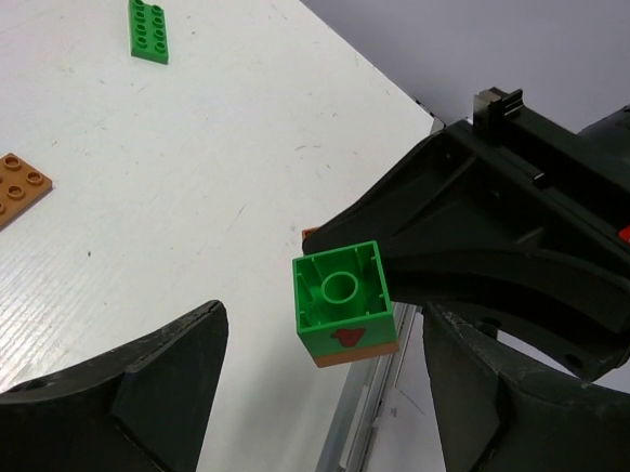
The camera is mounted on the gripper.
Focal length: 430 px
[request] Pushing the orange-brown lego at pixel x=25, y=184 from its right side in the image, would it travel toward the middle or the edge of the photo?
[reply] the edge
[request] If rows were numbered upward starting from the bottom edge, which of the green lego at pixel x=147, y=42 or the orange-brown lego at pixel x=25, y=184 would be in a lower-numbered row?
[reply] the orange-brown lego
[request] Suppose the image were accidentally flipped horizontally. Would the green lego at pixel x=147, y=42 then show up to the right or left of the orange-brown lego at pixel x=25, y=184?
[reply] left
